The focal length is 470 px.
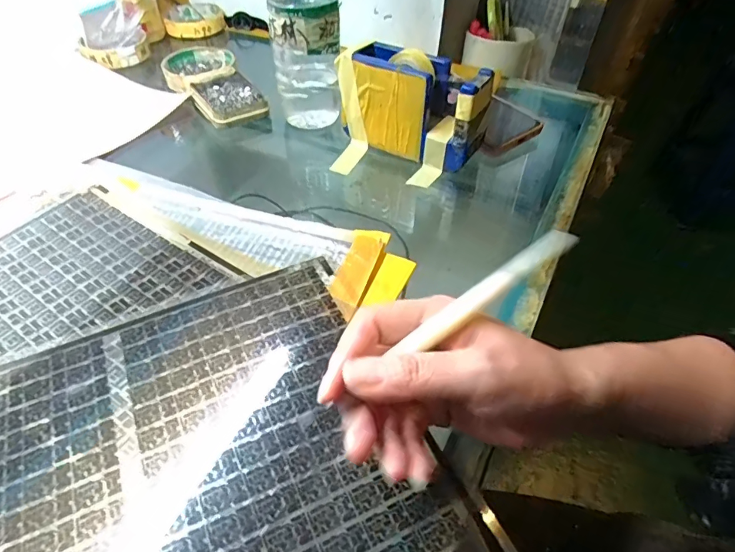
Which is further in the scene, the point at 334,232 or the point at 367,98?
the point at 367,98

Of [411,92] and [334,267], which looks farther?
[411,92]

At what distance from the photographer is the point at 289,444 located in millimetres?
243

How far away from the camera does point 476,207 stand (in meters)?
0.708

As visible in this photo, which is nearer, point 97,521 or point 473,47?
point 97,521

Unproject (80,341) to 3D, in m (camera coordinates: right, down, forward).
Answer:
(-0.178, 0.040, 0.288)

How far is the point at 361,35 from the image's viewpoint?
0.634m

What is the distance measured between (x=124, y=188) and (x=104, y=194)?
16 mm

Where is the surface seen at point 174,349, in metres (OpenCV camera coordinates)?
(-0.117, 0.045, 0.282)

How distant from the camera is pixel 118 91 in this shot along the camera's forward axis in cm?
54.4

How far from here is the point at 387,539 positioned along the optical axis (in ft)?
0.711

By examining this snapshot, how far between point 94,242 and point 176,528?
0.753ft

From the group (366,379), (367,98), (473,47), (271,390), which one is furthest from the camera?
(473,47)

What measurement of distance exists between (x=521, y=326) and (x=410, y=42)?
1.461 feet

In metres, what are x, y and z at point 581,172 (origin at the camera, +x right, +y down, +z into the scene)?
(0.205, -0.099, 0.445)

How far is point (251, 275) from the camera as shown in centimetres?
32.8

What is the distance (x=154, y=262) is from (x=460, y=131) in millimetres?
264

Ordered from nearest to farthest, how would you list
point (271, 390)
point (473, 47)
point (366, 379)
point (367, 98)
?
point (366, 379)
point (271, 390)
point (367, 98)
point (473, 47)

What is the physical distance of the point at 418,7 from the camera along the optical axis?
57.1cm

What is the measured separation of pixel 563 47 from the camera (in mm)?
581

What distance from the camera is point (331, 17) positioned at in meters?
0.422

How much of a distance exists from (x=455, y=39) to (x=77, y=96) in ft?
1.537

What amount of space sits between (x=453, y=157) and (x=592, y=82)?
64.5 cm
